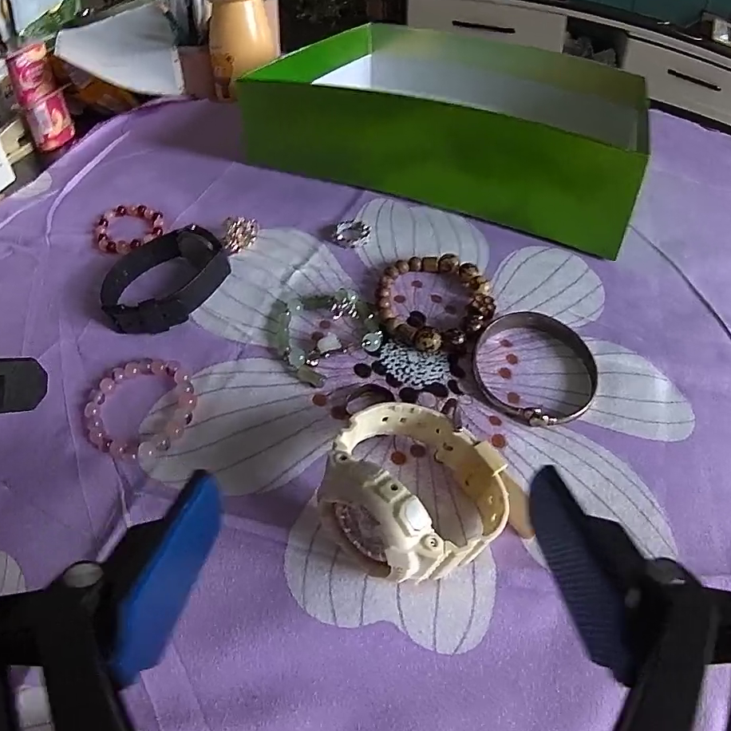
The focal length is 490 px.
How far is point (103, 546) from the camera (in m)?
0.161
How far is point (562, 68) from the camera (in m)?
0.367
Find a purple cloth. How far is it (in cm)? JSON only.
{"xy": [322, 711], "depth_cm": 12.6}
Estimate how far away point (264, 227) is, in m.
0.297
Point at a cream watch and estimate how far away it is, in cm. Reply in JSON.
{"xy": [371, 512], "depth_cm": 13.7}
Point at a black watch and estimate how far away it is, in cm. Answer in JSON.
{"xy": [193, 243], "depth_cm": 25.5}
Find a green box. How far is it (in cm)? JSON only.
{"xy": [535, 141], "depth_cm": 24.3}
